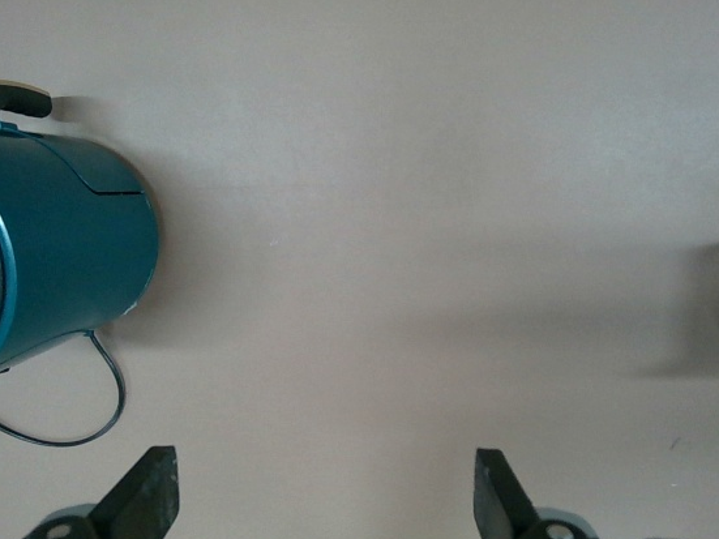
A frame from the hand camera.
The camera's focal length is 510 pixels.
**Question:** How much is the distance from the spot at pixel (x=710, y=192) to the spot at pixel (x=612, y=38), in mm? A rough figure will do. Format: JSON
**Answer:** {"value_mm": 212}

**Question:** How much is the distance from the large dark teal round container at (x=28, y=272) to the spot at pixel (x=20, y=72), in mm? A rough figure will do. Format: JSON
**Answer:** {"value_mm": 352}

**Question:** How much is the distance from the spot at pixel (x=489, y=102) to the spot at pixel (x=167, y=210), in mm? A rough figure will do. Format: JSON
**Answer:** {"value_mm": 398}

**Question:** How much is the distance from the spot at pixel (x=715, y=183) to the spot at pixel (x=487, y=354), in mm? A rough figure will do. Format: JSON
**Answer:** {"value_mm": 331}

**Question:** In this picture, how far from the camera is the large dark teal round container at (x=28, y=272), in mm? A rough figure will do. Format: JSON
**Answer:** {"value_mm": 369}

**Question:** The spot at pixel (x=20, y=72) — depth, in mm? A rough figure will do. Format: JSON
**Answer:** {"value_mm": 589}

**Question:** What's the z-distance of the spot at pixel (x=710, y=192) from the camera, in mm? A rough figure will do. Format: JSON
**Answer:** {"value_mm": 592}

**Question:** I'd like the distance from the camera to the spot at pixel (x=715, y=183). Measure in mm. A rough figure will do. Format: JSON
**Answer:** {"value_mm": 590}

